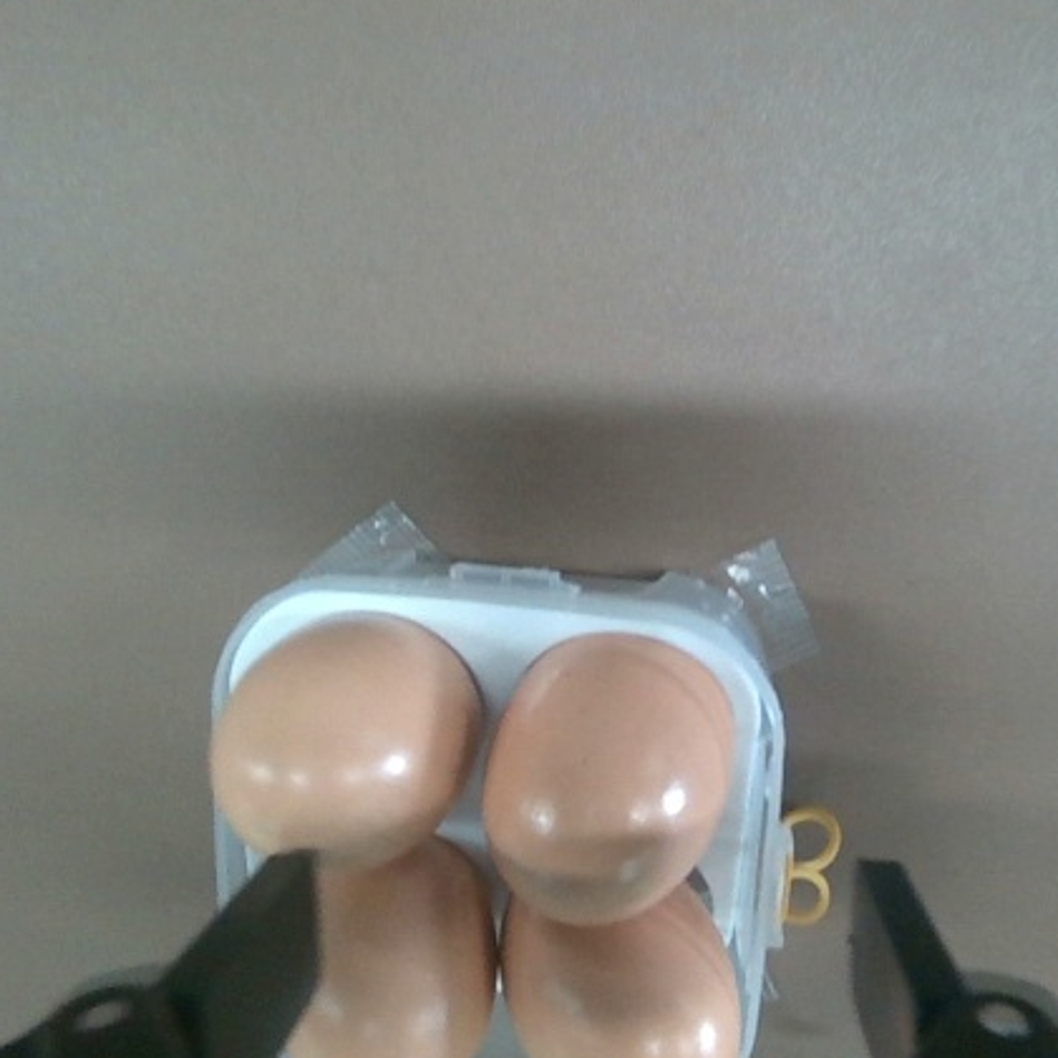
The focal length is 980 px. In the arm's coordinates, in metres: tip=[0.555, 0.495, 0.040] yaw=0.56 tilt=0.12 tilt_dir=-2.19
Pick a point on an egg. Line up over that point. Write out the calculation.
Egg: pixel (608, 769)
Going straight down, the gripper lands at: (594, 887)
Gap right in the image ≈ 0.004 m
Gap up in the image ≈ 0.026 m
Image right, in the arm's axes = (cos(yaw), sin(yaw)) = (cos(0.56), sin(0.56)) = (0.847, 0.531)
Image up, in the arm's axes = (-sin(yaw), cos(yaw)) = (-0.531, 0.847)
Move = gap right * image right + gap up * image up = 0.004 * (0.847, 0.531) + 0.026 * (-0.531, 0.847) = (-0.010, 0.024) m
Goal = tip + move = (0.555, 0.495) + (-0.010, 0.024) = (0.545, 0.519) m
Distance to move = sqrt((-0.010)^2 + 0.024^2) = 0.026 m
Already lined up (within 0.02 m)? 0.026 >= 0.02, so no
